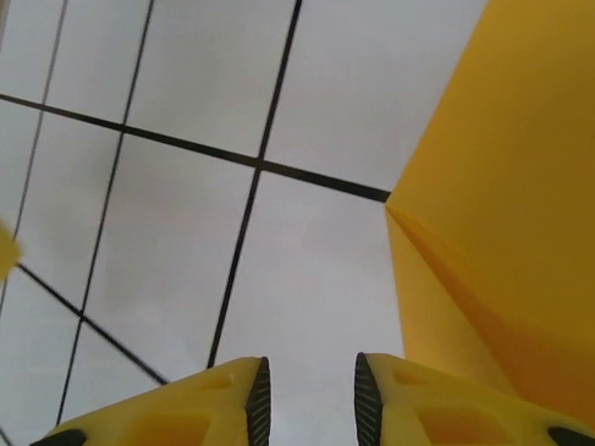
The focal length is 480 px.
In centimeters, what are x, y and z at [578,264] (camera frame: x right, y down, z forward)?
(6.7, 1.0, 11.3)

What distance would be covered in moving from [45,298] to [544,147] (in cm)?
27.2

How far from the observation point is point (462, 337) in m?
0.130

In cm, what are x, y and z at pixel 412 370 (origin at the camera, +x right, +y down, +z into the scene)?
(1.9, 2.4, 8.1)

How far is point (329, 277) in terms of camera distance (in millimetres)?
159

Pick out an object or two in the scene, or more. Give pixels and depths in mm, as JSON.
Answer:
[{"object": "creased paper", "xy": [547, 148], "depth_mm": 119}]

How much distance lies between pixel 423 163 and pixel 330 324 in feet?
0.195

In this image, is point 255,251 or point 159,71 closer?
point 255,251

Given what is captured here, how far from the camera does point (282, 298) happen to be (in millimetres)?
171

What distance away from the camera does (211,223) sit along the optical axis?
0.647ft

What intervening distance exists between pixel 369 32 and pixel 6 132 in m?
0.297

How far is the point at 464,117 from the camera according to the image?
0.438ft

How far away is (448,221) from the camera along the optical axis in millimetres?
135

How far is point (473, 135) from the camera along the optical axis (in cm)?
13.2

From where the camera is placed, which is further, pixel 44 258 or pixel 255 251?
pixel 44 258

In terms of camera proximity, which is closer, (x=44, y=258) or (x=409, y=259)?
(x=409, y=259)

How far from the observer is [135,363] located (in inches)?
8.79

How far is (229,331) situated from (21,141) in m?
0.232
